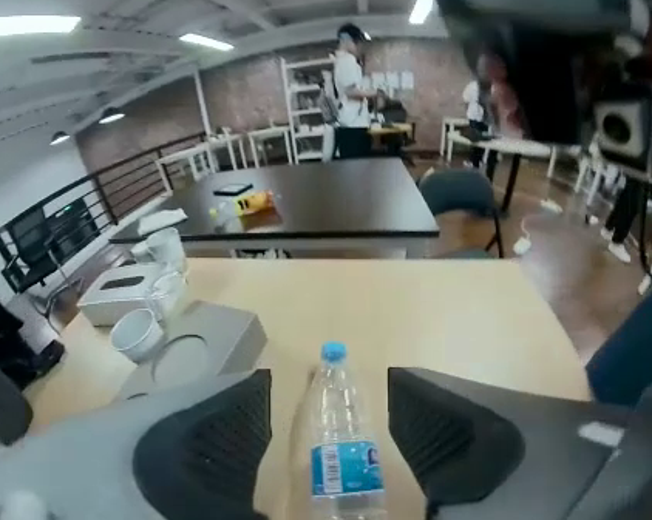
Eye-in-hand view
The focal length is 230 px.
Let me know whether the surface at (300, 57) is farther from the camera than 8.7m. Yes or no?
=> no
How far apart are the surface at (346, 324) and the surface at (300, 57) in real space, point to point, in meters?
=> 5.351m
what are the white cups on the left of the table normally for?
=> holding drinks
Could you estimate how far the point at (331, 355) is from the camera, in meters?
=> 0.278m
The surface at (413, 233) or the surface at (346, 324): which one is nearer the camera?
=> the surface at (346, 324)
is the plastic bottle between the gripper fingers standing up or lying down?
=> standing upright
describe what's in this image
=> A gripper with two dark ribbed fingers faces a clear plastic bottle on a light wood table, with white cups and boxes to the left and a dark table and people in the room behind.
